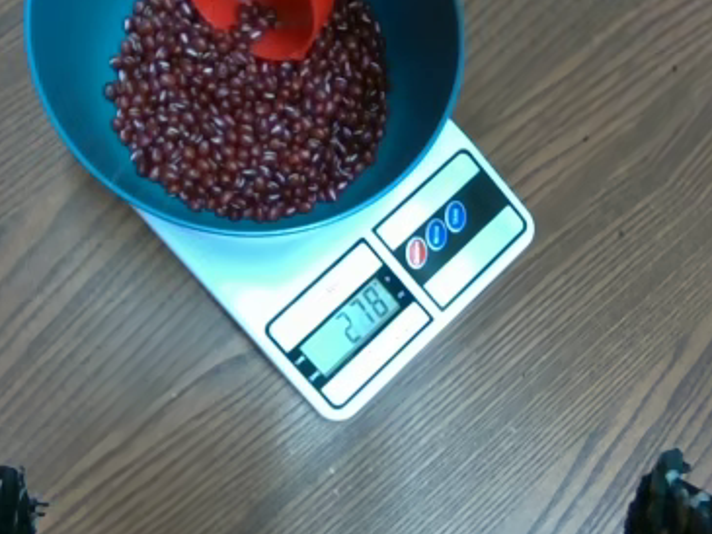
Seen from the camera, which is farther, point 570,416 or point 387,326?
point 570,416

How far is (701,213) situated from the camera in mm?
373

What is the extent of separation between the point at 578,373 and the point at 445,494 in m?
0.098

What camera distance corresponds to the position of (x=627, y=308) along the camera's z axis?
356 mm

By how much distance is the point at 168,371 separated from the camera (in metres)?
0.313

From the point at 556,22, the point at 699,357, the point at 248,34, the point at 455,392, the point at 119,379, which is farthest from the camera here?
the point at 556,22

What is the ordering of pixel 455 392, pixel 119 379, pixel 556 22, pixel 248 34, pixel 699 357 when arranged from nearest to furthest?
pixel 248 34, pixel 119 379, pixel 455 392, pixel 699 357, pixel 556 22

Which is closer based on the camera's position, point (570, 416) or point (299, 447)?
point (299, 447)

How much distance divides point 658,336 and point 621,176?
93 millimetres

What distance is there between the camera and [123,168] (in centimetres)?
26.9

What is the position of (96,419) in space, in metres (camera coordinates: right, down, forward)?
(-0.127, 0.075, 0.304)

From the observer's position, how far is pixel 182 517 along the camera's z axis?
0.992ft

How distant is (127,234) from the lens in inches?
12.67

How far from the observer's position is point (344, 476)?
0.317 meters

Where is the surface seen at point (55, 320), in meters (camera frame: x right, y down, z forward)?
(-0.149, 0.027, 0.309)

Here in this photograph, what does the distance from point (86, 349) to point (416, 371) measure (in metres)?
0.167

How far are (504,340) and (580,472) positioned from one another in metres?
0.081

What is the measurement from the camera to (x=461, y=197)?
331 millimetres

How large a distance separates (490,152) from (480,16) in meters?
0.083

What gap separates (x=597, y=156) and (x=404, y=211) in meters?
0.128

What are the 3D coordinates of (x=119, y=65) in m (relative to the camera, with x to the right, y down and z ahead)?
(-0.107, -0.092, 0.287)

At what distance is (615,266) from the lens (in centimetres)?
35.9
